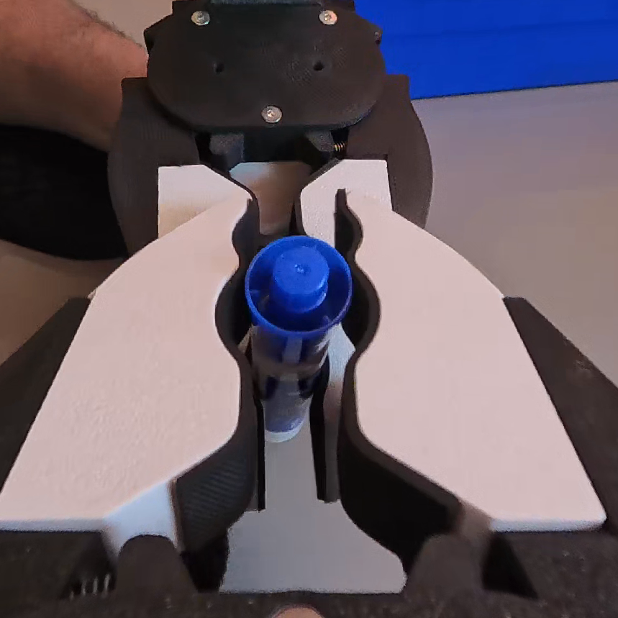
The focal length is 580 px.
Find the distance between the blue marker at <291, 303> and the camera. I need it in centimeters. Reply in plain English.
Measured from the camera, the blue marker at <291, 303> is 9.2 cm away.
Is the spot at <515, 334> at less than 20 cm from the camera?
Yes.
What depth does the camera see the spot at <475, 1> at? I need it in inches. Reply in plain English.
The estimated depth of the spot at <475, 1> from the camera is 13.6 in.
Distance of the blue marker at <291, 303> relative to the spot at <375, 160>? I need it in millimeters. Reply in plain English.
In the real scene, the spot at <375, 160> and the blue marker at <291, 303> are separated by 88 mm, point to point.
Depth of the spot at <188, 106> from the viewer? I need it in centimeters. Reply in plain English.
The range from the camera to the spot at <188, 106> is 16.1 cm.
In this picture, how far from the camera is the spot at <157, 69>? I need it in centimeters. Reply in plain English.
The distance from the camera to the spot at <157, 69> is 16.3 cm.
